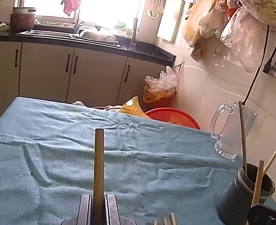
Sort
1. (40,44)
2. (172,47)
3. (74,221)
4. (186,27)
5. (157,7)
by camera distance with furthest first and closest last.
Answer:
(157,7), (172,47), (40,44), (186,27), (74,221)

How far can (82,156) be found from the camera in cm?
39.5

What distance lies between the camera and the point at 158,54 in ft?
5.45

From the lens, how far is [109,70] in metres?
1.50

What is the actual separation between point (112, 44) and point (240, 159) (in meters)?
1.26

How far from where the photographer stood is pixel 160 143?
21.32 inches

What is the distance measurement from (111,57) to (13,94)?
2.547ft

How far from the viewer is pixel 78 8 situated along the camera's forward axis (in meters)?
1.61

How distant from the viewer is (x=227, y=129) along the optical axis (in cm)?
59.3

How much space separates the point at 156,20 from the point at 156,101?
91.1 cm

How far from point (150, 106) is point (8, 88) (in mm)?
1039

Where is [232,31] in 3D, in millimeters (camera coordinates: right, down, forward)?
(374, -323, 737)

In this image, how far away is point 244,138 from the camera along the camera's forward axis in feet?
1.11

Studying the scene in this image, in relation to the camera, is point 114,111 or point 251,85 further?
point 114,111

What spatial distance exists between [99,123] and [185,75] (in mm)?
958

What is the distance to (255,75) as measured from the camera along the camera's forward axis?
2.530ft

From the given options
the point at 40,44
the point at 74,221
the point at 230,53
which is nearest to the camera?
the point at 74,221

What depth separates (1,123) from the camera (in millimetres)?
403

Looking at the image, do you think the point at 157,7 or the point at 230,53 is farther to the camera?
the point at 157,7

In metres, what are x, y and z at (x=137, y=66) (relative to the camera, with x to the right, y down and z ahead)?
(0.003, -0.331, 1.525)

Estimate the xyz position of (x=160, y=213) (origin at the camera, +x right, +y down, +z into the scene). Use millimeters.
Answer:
(41, 163, 323)

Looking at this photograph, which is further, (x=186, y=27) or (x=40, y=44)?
(x=40, y=44)

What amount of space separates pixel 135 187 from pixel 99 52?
1.23m
